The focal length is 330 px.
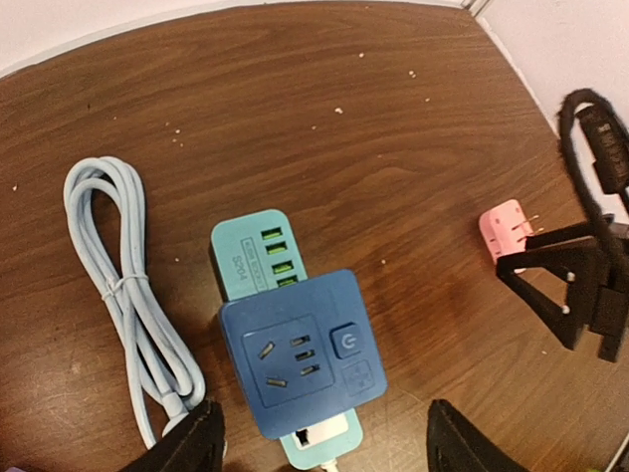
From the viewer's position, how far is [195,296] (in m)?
0.209

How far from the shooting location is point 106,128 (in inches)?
8.77

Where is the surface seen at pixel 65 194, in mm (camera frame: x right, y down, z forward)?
(-164, -28, 178)

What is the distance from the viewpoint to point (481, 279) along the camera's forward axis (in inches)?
10.60

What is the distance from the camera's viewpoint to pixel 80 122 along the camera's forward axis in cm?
21.8

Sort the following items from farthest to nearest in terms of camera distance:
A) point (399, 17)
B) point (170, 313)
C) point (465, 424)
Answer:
1. point (399, 17)
2. point (170, 313)
3. point (465, 424)

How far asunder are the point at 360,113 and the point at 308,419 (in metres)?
0.251

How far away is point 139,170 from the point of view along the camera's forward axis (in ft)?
0.726

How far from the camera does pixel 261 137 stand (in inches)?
9.97

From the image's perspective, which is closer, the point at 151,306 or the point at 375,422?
the point at 151,306

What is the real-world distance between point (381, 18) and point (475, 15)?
0.739 feet

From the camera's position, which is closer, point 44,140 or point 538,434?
point 44,140

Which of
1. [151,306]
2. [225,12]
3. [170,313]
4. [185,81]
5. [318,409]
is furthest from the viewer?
[225,12]

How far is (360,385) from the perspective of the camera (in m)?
0.130

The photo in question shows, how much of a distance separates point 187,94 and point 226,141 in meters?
0.059

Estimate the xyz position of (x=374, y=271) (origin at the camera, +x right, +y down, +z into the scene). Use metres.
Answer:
(0.045, 0.026, 0.245)

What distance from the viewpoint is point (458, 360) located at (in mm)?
242

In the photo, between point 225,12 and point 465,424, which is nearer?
point 465,424

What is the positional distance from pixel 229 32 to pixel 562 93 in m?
0.446

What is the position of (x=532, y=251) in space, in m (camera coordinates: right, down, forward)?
(0.139, 0.009, 0.183)

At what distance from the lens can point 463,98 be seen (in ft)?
1.098

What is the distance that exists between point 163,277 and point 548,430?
0.384m

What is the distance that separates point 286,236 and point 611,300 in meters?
0.196
